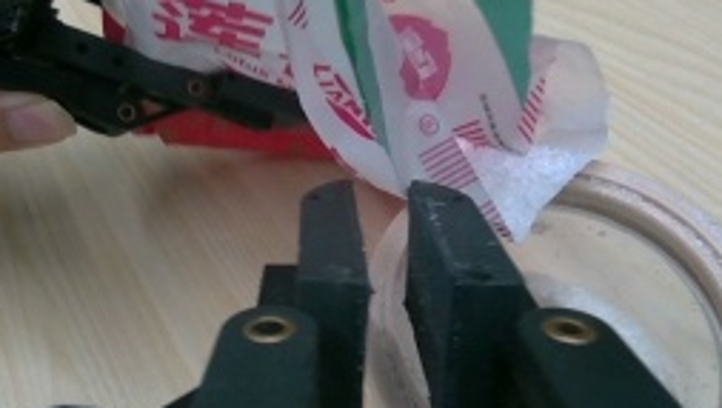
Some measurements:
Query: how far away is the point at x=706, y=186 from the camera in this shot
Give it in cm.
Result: roughly 24.9cm
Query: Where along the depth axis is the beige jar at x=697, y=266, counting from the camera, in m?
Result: roughly 0.129m
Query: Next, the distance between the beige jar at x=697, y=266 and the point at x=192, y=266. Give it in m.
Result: roughly 0.177m
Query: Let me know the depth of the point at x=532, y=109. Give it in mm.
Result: roughly 118mm
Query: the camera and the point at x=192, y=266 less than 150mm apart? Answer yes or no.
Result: no
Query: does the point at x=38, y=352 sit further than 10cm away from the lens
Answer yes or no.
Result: yes
